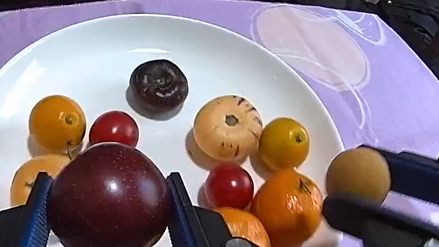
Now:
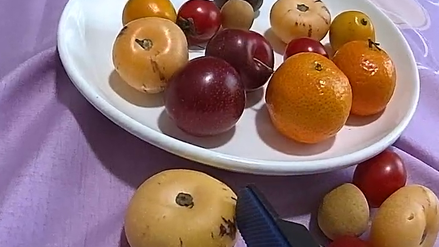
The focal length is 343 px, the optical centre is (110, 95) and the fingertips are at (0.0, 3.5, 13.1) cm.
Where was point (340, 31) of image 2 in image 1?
[271, 145]
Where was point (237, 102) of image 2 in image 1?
out of view
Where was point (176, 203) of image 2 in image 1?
out of view
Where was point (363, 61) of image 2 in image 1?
[289, 201]
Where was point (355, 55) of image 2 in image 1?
[282, 194]
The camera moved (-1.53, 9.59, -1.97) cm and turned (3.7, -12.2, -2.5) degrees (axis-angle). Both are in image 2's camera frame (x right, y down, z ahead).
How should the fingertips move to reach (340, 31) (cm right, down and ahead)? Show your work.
Match in image 1: (271, 145)
Lens distortion: too large to triangulate
Estimated depth ≈ 19.6 cm
Right of the camera ≈ 16.0 cm
Down from the camera ≈ -4.4 cm
From the fingertips = (right, down, depth) - fingertips = (16.0, -4.4, 19.6) - (0.0, 3.5, 13.1) = (16.0, -7.9, 6.5) cm
If I closed now, would that point be between the fingertips? no
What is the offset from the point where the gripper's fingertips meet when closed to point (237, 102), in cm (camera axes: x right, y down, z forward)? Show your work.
Match in image 1: out of view, so can't triangulate
Estimated depth ≈ 15.9 cm
Right of the camera ≈ 6.2 cm
Down from the camera ≈ 0.3 cm
From the fingertips = (right, down, depth) - fingertips = (6.2, 0.3, 15.9) - (0.0, 3.5, 13.1) = (6.2, -3.2, 2.8) cm
If I closed now, would that point be between the fingertips? no
